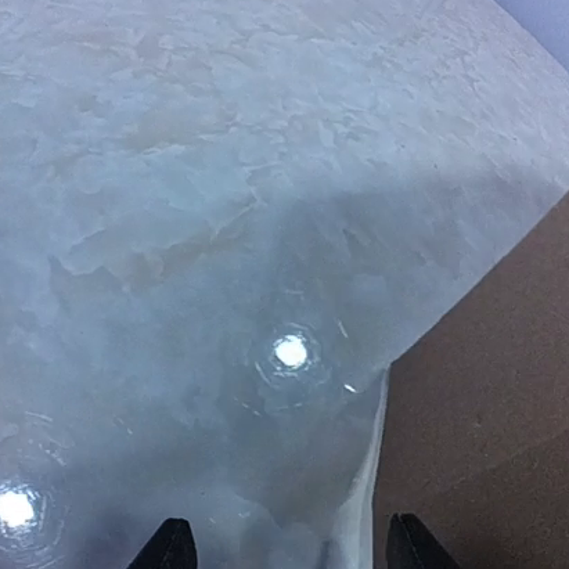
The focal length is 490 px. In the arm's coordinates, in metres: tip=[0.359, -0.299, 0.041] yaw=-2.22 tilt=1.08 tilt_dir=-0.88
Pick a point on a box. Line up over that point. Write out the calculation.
Box: pixel (524, 447)
Where the gripper would land: (243, 546)
Error right in the image ≈ 0.039 m
Error up in the image ≈ 0.013 m
Image right, in the arm's axes = (cos(yaw), sin(yaw)) = (cos(-2.22), sin(-2.22)) = (-0.605, -0.797)
Image up, in the arm's axes = (-sin(yaw), cos(yaw)) = (0.797, -0.605)
Move = error right · image right + error up · image up = 0.039 · (-0.605, -0.797) + 0.013 · (0.797, -0.605) = (-0.013, -0.039) m
Goal = tip + move = (0.359, -0.299) + (-0.013, -0.039) = (0.346, -0.338) m
Distance to move = √((-0.013)² + (-0.039)²) = 0.041 m
Lined up before the move (within 0.02 m)? 0.041 ≥ 0.02, so no
